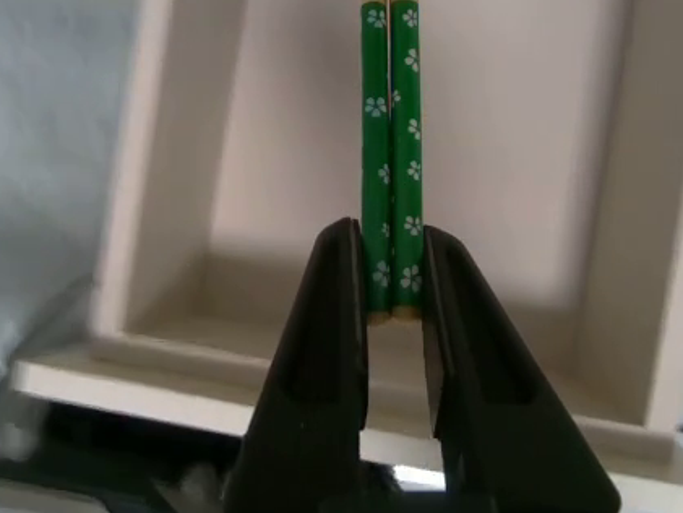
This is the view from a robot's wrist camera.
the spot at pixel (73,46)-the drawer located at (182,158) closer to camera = drawer located at (182,158)
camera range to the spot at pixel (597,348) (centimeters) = 38.9
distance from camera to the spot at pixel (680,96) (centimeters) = 33.1
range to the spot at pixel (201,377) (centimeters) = 32.5
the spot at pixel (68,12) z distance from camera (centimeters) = 87.9
